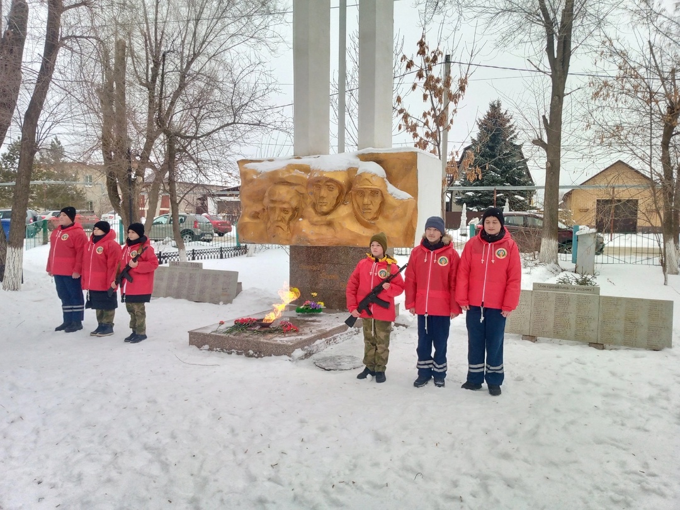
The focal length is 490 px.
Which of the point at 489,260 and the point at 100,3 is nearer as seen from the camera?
the point at 489,260

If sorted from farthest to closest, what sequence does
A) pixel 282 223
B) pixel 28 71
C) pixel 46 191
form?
pixel 46 191 → pixel 28 71 → pixel 282 223

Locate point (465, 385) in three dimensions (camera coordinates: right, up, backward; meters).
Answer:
(1.22, -1.27, -4.75)

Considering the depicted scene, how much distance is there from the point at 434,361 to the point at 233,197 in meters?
17.3

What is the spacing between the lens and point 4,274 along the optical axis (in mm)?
9969

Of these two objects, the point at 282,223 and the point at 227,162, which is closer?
the point at 282,223

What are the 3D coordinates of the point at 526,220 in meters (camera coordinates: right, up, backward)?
(6.58, 1.24, -17.30)

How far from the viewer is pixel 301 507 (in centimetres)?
297

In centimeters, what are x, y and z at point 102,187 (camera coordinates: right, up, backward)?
(-1170, 334, -2414)

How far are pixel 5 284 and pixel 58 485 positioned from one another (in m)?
8.38

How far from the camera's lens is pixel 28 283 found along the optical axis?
10656 millimetres

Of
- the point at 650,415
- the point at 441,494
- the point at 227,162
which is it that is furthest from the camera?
the point at 227,162

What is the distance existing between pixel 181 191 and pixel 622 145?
36.8ft

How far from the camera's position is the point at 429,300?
4.82 meters

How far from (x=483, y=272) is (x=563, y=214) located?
1542 centimetres

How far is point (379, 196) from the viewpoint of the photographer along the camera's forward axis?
6961mm

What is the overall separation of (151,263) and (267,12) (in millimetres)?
8259

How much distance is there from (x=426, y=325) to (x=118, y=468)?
9.59 ft

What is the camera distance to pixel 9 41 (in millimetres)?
9398

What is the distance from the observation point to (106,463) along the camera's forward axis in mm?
3432

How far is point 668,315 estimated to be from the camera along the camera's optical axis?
6117mm

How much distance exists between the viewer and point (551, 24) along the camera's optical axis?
12.9 meters

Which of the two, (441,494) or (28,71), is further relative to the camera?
(28,71)
